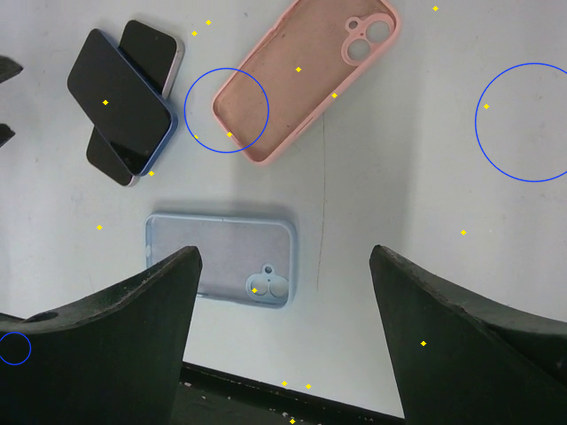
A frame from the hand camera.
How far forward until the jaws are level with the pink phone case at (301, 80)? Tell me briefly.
Close to 168 mm.
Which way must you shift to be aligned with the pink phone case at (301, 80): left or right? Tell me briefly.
Right, judging by the image.
